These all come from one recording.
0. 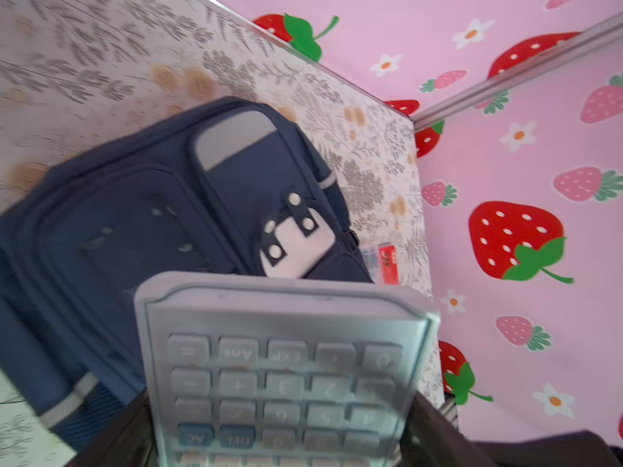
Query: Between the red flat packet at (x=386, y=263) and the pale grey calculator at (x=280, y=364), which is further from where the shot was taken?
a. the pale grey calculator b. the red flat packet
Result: b
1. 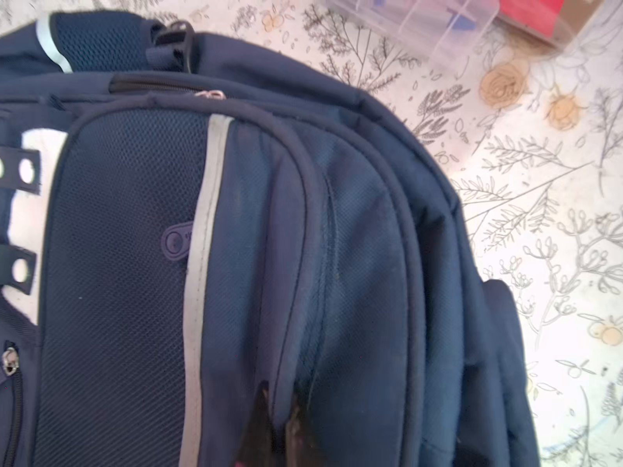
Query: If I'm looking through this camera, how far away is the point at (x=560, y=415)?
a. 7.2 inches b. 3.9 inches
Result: a
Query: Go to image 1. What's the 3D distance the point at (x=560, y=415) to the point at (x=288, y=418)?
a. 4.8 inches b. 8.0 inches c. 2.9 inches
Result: b
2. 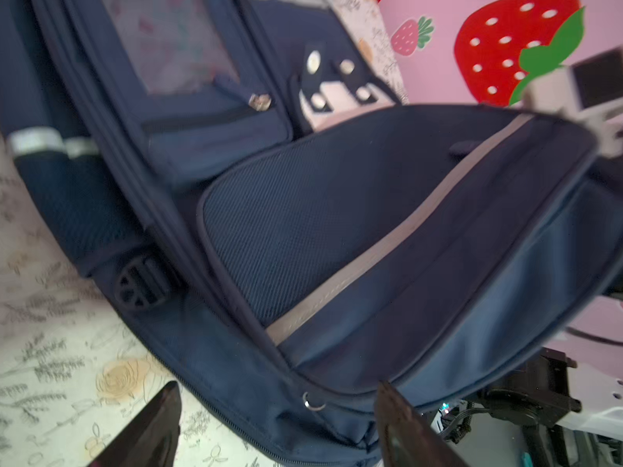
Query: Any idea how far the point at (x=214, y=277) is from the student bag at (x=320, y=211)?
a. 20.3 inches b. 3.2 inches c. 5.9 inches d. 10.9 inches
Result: b
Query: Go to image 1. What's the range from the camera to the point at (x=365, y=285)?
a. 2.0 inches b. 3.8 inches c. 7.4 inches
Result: b
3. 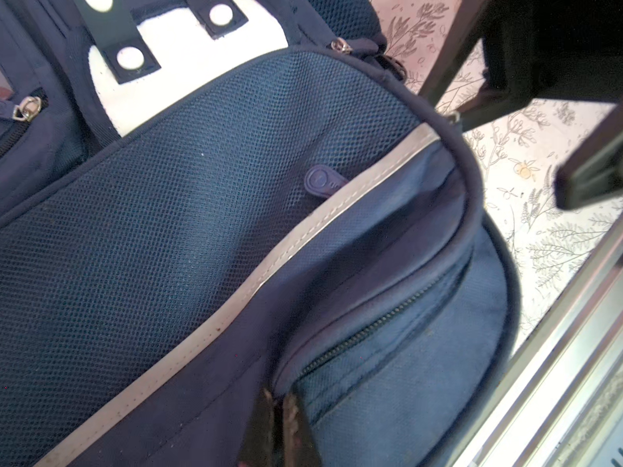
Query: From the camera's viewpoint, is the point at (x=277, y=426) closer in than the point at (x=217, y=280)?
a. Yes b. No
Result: a
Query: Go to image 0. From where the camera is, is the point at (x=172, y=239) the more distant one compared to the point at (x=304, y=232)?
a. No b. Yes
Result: a
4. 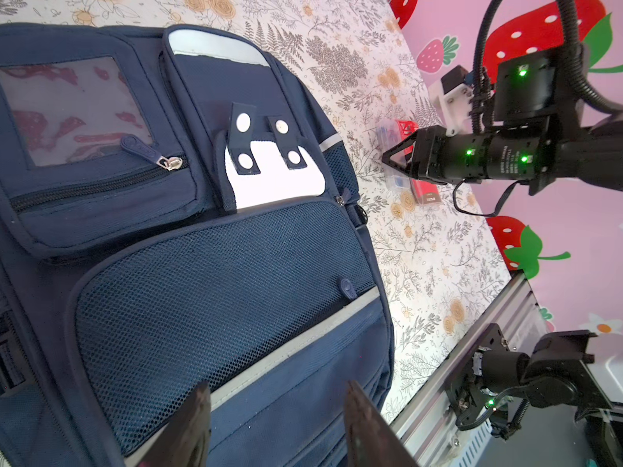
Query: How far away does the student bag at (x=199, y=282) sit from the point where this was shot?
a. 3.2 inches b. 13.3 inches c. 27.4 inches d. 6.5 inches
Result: d
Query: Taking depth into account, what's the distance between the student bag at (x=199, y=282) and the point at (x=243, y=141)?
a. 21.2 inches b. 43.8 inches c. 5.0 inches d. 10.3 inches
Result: c
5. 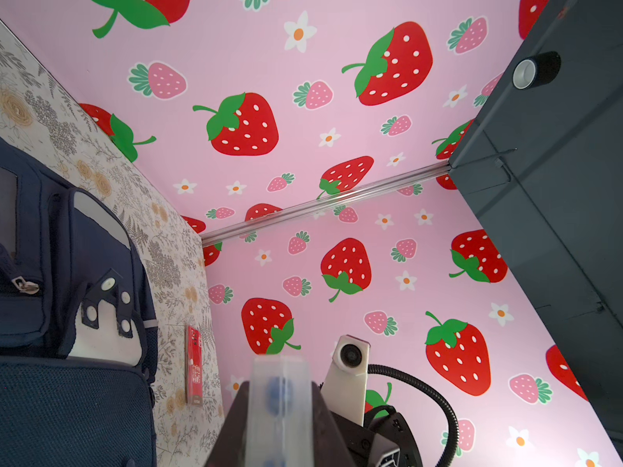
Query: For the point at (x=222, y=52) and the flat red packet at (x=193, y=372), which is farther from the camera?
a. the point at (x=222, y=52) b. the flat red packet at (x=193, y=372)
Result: b
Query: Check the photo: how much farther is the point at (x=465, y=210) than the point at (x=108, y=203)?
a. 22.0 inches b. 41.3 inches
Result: a
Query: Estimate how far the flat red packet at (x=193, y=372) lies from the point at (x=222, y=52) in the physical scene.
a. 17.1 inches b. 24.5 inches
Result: b
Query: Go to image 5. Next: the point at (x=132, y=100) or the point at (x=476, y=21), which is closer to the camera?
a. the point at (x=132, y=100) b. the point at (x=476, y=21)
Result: a
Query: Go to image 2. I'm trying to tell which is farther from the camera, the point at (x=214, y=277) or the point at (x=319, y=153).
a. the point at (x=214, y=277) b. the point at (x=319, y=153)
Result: b
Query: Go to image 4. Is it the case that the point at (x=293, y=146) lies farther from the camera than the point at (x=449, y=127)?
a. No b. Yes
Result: a
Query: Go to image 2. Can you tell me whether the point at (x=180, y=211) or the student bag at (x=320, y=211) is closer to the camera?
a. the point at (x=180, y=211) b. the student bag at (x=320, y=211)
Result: a
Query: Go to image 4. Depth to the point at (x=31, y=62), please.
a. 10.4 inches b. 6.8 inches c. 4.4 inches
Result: b
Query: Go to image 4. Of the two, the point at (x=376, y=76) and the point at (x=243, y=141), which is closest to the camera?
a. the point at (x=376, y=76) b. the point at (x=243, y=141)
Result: b
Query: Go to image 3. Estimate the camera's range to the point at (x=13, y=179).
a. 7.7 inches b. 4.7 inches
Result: b
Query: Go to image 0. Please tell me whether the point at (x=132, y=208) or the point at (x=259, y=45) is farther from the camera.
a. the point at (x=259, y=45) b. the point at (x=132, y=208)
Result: a
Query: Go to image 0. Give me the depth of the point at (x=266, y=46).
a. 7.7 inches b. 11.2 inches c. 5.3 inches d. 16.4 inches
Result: d
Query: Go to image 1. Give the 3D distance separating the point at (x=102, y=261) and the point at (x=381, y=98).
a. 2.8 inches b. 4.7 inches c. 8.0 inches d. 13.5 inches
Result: c
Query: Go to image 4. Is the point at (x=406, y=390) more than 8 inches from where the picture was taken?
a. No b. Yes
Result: b
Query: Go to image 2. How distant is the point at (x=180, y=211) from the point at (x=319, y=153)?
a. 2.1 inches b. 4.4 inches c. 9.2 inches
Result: b
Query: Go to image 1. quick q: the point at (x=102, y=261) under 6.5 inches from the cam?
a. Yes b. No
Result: a
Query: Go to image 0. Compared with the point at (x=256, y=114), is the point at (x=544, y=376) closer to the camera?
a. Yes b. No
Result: b
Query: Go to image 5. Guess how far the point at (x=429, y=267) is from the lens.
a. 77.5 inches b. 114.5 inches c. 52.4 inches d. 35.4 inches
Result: d
